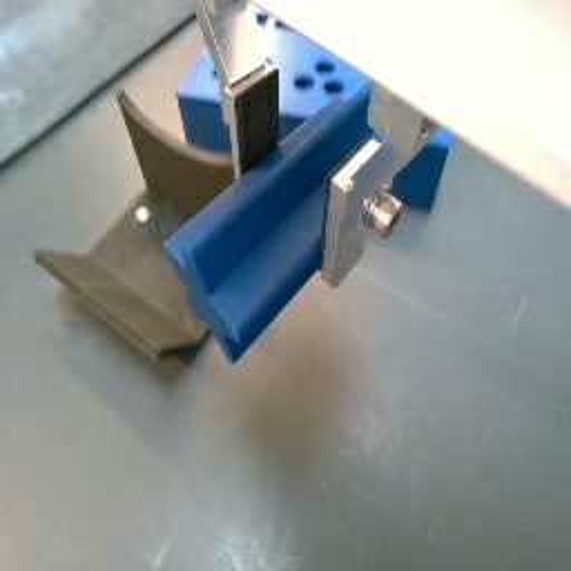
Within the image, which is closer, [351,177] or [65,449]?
[351,177]

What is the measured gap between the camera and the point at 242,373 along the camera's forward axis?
0.231 meters

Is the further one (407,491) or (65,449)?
(65,449)

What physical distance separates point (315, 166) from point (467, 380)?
0.155 meters

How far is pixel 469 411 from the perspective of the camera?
0.693 ft

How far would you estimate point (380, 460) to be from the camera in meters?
0.201

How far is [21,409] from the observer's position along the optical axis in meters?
0.227

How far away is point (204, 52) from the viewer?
33.3cm

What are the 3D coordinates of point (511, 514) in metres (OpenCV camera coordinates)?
(0.125, 0.092, 0.185)

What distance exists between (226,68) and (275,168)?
0.031 meters

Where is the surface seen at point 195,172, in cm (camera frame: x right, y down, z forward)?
(-6.2, -6.3, 25.7)

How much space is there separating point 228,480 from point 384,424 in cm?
9.6

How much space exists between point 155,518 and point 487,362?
21.6 centimetres

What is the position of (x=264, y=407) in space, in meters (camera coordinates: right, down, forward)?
(-0.009, 0.058, 0.220)

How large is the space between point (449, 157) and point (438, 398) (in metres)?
0.186

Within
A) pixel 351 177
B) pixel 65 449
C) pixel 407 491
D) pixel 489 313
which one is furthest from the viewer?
pixel 489 313

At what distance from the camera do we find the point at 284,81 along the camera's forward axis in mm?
301

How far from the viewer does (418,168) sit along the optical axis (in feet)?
0.883

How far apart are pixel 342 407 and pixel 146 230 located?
188 mm

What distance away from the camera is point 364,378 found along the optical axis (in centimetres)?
22.5

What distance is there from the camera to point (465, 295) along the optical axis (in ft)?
0.820

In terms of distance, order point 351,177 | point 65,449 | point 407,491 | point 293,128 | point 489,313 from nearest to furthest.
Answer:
1. point 351,177
2. point 407,491
3. point 65,449
4. point 489,313
5. point 293,128

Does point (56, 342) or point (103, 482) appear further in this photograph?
point (56, 342)
